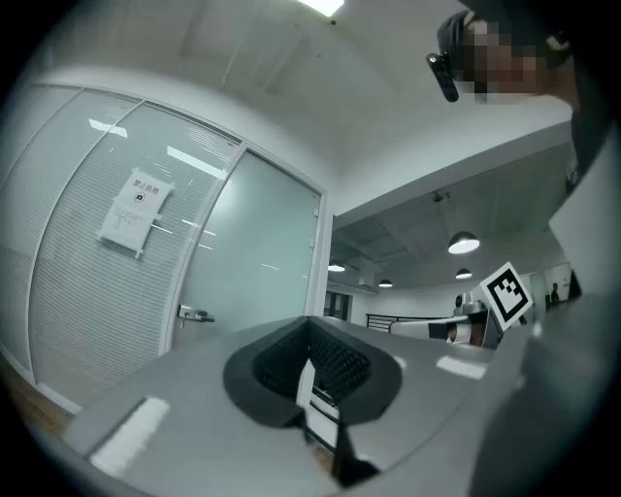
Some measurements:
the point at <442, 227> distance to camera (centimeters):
303.1
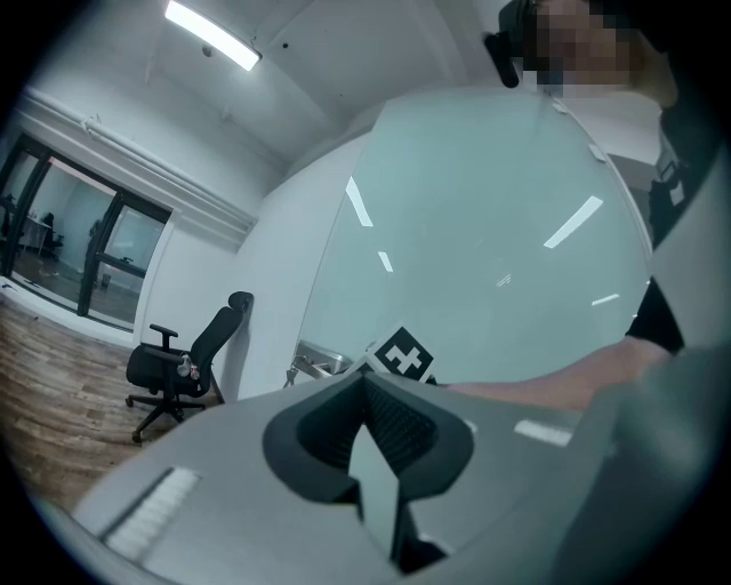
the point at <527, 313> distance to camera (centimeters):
24.2
